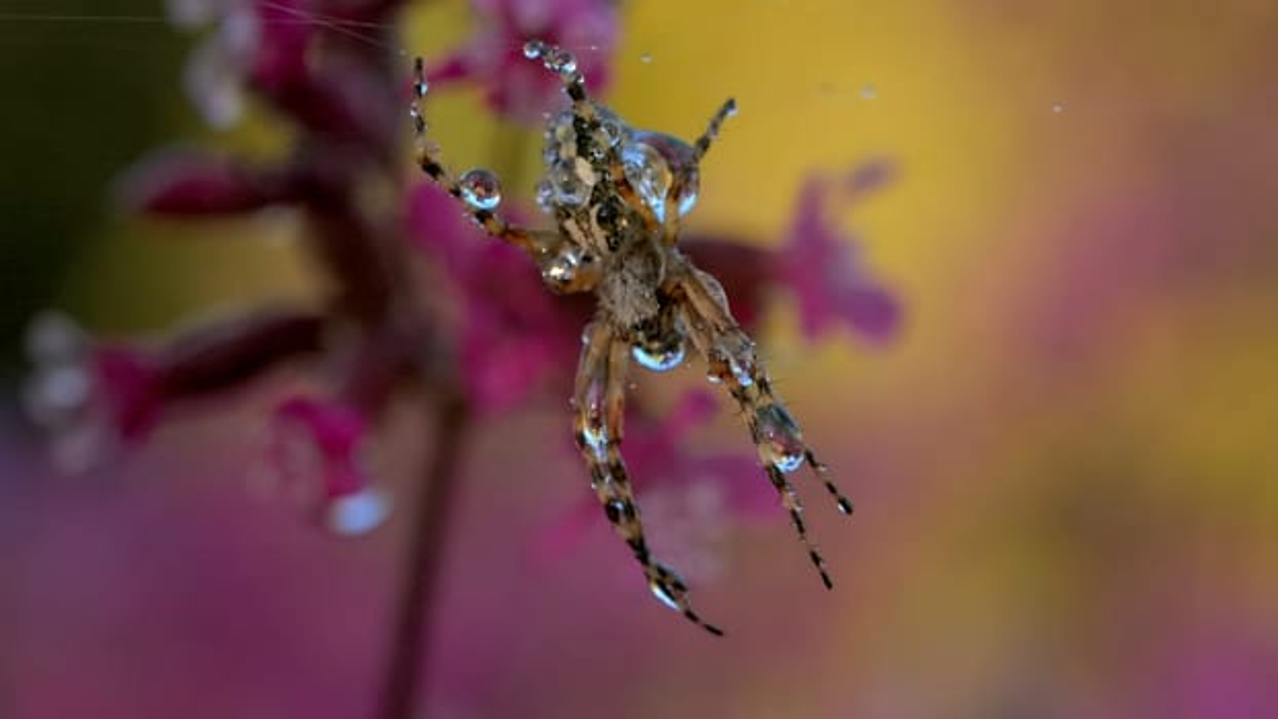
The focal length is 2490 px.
- how long the spider located at (633, 292) in real life
- 2.0 centimetres
- Which one's further back, the water droplet on spider located at (648, 175) or the pink flower located at (142, 376)?
- the pink flower
- Estimate depth: the spider located at (633, 292).
- 7.9 centimetres
